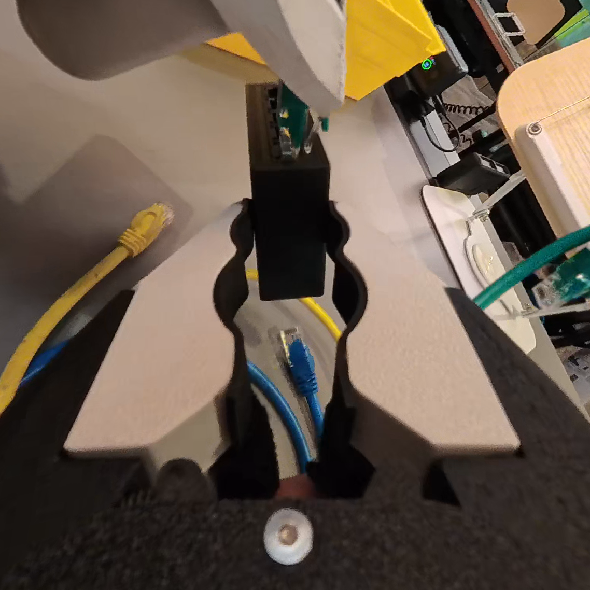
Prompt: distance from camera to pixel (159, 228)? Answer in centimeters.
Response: 20.3 cm

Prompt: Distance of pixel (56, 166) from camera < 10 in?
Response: yes

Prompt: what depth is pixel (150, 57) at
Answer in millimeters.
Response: 85 mm

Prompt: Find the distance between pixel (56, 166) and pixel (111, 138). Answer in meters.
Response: 0.037 m

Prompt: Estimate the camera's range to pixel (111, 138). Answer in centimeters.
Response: 21.1 cm

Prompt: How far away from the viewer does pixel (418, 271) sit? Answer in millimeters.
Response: 99 mm

